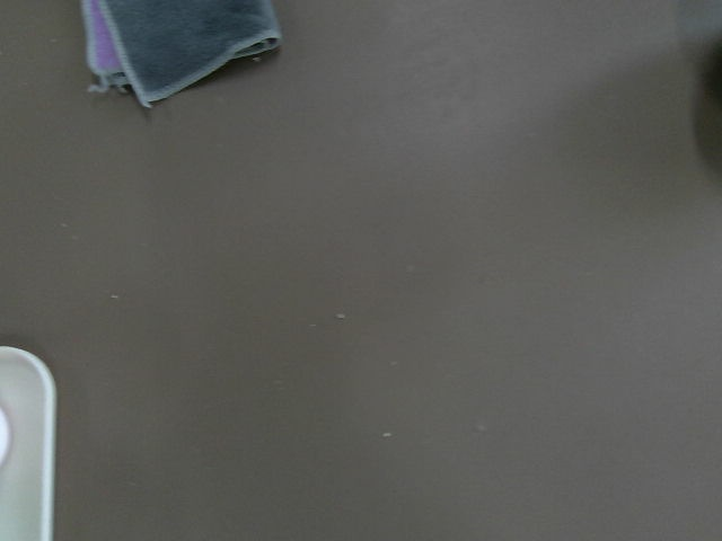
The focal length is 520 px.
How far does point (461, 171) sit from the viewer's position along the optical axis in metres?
0.347

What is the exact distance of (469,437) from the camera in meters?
0.329

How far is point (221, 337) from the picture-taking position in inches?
13.47

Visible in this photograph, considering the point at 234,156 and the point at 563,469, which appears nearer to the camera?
the point at 563,469

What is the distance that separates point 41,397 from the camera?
1.119 feet

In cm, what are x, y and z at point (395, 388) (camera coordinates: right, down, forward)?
(2.1, 7.7, 33.4)

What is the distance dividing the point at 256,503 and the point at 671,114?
371mm

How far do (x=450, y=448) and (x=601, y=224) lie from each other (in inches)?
6.84

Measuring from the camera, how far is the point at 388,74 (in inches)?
14.00

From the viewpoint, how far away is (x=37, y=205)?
357mm

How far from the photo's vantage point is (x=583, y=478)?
1.062 feet

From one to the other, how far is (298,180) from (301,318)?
0.303 feet

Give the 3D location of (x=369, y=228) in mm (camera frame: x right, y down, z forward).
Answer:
(5, -27, 345)

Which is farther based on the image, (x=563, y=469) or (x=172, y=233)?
(x=172, y=233)

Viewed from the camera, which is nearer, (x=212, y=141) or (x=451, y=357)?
(x=451, y=357)

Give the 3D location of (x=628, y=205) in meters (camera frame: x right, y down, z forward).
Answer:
(0.174, -0.041, 0.340)

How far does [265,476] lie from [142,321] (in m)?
0.129

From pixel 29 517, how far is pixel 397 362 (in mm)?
258

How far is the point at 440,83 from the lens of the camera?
35.3 cm

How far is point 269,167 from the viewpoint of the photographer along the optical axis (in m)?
0.353

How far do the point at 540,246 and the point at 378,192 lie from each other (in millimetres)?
112
